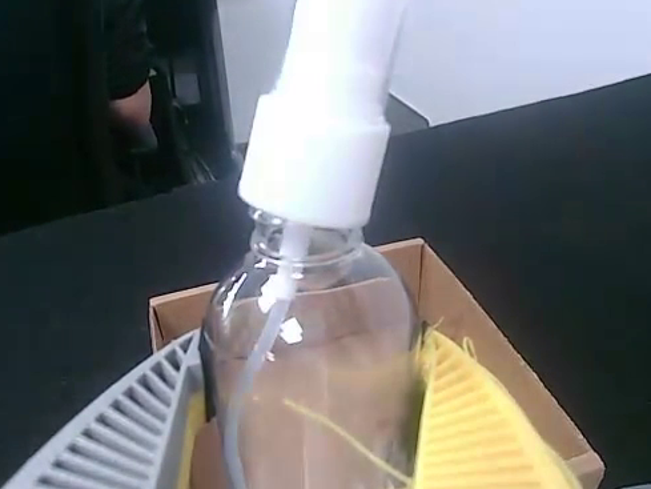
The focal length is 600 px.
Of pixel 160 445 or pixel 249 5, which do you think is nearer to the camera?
pixel 160 445

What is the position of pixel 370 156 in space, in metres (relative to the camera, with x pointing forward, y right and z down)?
(0.100, 0.007, -0.015)

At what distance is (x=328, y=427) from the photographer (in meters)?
0.106

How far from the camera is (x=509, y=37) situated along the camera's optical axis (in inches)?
39.09

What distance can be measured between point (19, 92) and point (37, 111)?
2.5 cm

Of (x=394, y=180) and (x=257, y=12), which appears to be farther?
(x=257, y=12)

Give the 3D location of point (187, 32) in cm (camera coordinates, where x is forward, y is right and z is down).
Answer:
(158.4, -36.7, -56.1)

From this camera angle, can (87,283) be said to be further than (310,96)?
Yes

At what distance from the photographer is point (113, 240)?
0.460m

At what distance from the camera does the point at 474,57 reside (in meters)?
1.082

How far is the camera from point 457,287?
0.312m

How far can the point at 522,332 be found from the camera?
14.46 inches

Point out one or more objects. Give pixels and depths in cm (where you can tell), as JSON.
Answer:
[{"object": "cardboard box", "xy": [519, 389]}, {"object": "bottle", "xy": [306, 437], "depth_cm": 10.7}]

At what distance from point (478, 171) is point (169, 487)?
1.521ft

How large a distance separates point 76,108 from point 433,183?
37.5cm

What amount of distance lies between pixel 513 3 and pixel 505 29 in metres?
0.045

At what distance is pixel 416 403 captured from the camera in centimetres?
11.5

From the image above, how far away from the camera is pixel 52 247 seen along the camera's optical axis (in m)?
0.457
